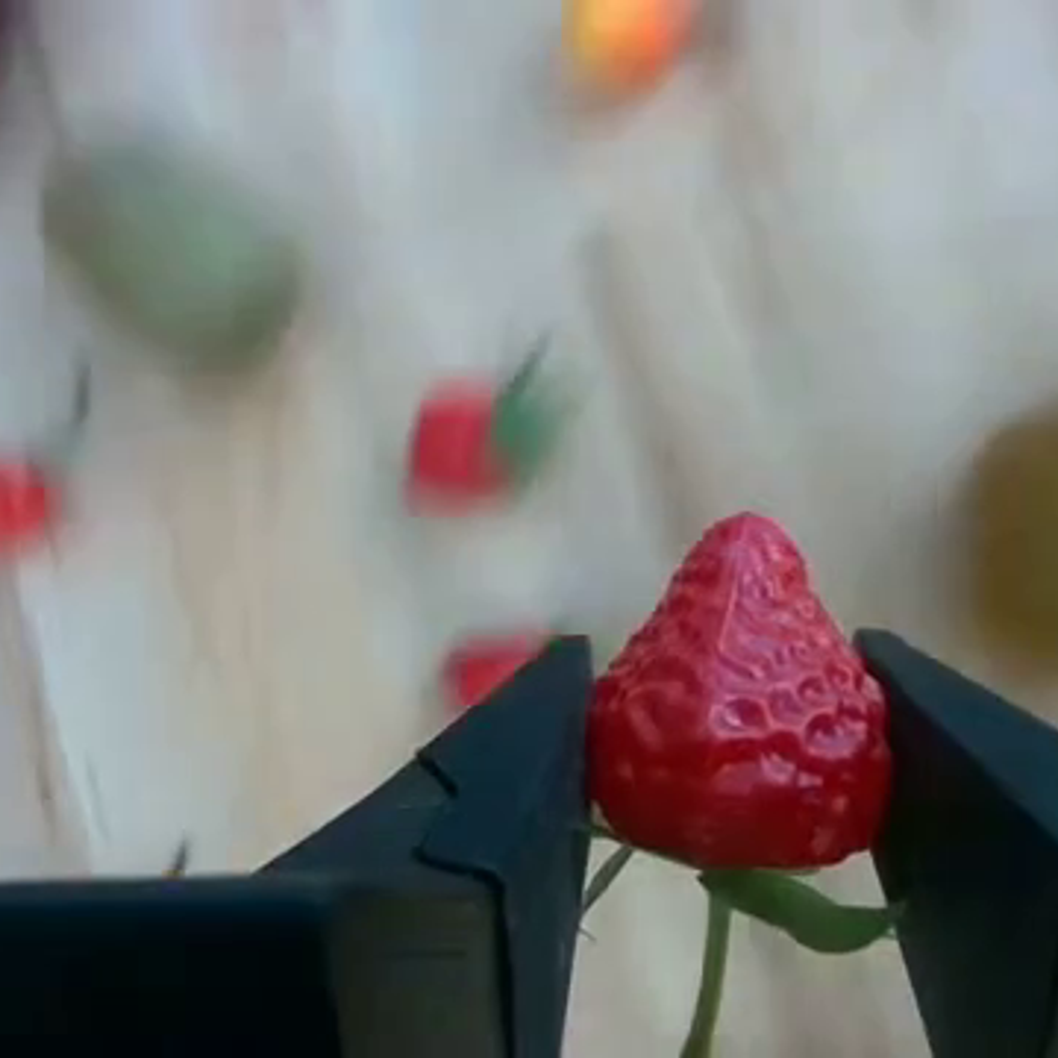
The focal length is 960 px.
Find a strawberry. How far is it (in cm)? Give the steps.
Position in the image: (739, 700)
Edge pixels: (592, 692), (883, 692)
Span in pixels = 883 - 592 = 291 px
True span ~ 2.8 cm
Distance = focal length * true span / span in pixels = 960 * 2.8 / 291 = 9.2 cm
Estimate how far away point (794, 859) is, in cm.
8.3
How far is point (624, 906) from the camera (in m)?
0.258
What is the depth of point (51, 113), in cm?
27.8
